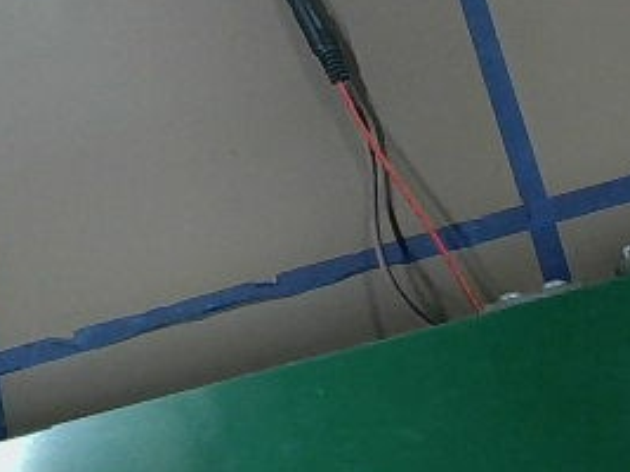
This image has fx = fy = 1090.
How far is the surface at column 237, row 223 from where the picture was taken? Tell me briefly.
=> The depth is 0.448 meters.
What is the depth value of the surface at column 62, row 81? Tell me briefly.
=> Somewhere near 0.479 meters.
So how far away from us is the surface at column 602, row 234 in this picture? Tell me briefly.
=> That's 0.413 meters.
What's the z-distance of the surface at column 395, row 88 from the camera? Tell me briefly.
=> Approximately 0.442 meters.
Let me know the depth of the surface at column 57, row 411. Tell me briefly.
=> About 0.452 meters from the camera.
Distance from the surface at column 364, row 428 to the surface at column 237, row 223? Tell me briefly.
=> Just about 0.131 meters.
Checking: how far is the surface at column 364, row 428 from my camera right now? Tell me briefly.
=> Looks like 0.346 meters.
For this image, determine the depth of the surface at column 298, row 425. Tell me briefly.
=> Roughly 0.351 meters.
